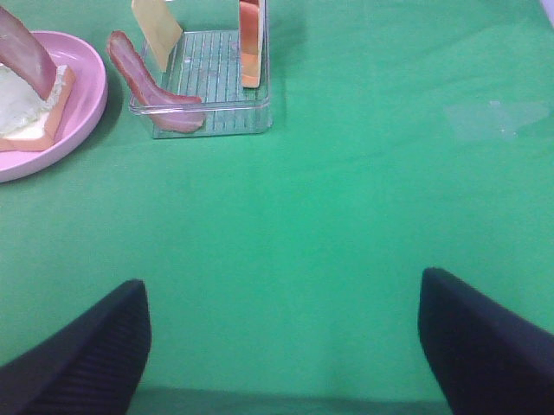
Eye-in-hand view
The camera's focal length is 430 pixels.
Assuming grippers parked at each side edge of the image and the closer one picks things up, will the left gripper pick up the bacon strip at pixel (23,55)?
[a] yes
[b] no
a

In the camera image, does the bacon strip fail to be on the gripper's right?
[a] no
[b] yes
b

